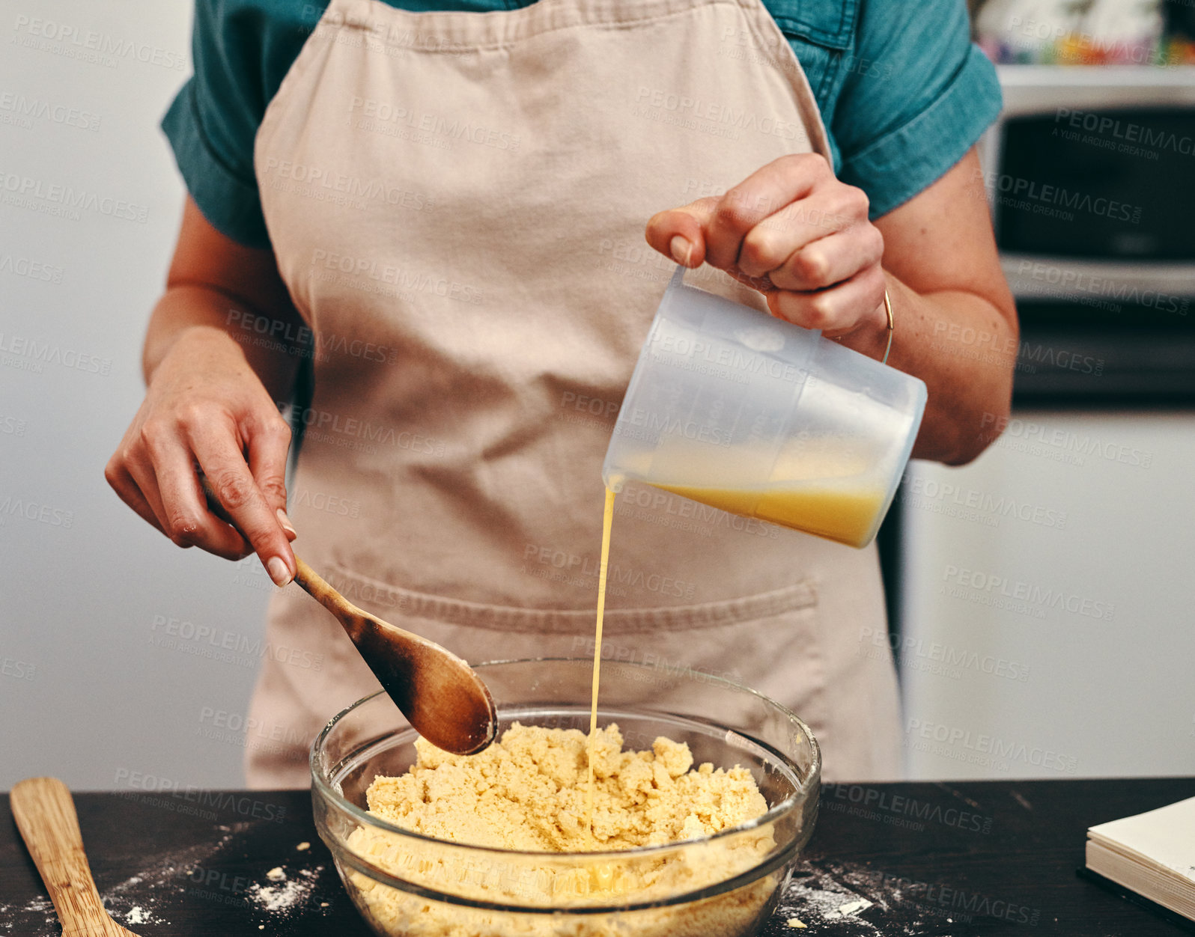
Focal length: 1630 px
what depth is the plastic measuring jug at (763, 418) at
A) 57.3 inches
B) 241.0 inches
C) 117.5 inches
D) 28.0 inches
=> D
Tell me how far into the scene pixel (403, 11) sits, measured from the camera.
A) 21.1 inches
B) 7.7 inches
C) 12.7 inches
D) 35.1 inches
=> D
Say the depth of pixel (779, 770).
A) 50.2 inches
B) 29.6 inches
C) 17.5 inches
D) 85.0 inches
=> B
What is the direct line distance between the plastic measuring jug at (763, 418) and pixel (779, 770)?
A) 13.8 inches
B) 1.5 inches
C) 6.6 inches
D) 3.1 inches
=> C
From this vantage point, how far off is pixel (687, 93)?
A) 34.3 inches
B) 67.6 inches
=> A
